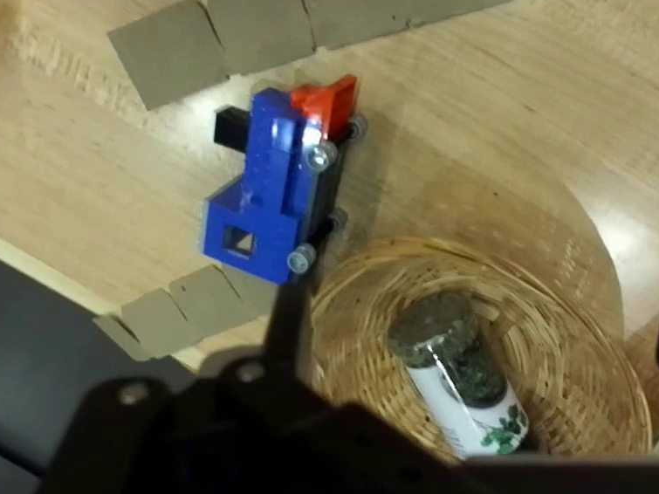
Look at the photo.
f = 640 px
(1) Is the camera more than 25 centimetres away from the bottle at column 464, row 398? Answer in JSON.
Solution: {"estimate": true}
(2) How far is the surface at column 65, row 103 from where the picture was taken in centimeters? Answer in JSON.
Solution: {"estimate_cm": 38.1}
(3) How far is the surface at column 358, row 398 from me, looking through this camera in centimeters? Answer in JSON.
Solution: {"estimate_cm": 39.9}
(4) Quick one: depth of the table at column 472, row 128 in centimeters? Answer in JSON.
Solution: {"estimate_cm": 31.6}
(5) the camera and the surface at column 271, row 158 more than 20 centimetres apart? Answer in JSON.
Solution: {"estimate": true}
(6) For this image, is the surface at column 415, row 113 less than 22 centimetres away from the camera? Answer in JSON.
Solution: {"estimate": false}
(7) Which is the more distant of the surface at column 14, row 357 and the surface at column 539, row 176? Answer in JSON.
Solution: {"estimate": "surface at column 14, row 357"}
(8) Figure out whether the surface at column 294, row 402 or the brown basket at column 582, row 369 is nearer the camera. Answer in JSON.
Solution: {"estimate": "surface at column 294, row 402"}
